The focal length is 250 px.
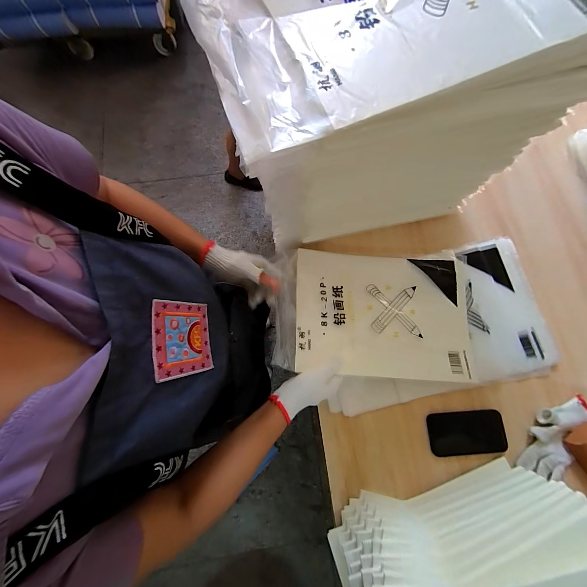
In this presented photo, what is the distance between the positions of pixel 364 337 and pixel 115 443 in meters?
0.402

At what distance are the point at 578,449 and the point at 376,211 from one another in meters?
0.581

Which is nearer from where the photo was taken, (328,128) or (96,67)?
(328,128)

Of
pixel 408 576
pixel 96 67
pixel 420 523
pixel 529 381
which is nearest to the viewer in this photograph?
pixel 408 576

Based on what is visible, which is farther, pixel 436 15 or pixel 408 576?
pixel 408 576

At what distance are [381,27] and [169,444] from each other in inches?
18.45

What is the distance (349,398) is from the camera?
0.483 metres

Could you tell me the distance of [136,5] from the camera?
131.3 cm

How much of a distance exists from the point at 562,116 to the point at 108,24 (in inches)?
82.65

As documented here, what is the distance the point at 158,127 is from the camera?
1662mm

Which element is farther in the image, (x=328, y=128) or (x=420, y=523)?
(x=420, y=523)

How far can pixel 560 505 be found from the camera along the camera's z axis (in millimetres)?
356

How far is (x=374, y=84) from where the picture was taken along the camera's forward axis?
0.247m

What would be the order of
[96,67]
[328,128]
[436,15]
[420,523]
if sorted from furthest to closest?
[96,67] > [420,523] > [436,15] > [328,128]

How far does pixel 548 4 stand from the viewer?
0.883 feet

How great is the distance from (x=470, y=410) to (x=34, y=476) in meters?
0.631

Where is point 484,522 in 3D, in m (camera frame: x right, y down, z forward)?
(0.284, 0.340, 0.373)

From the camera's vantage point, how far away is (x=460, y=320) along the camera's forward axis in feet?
1.736

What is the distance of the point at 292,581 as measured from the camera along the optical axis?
1069mm

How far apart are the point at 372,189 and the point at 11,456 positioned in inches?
18.02

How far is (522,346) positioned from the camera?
52.6 centimetres

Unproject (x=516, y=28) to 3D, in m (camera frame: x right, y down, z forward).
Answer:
(0.236, -0.281, 0.266)

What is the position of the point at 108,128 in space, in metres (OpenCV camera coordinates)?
(-1.220, -1.083, 1.647)
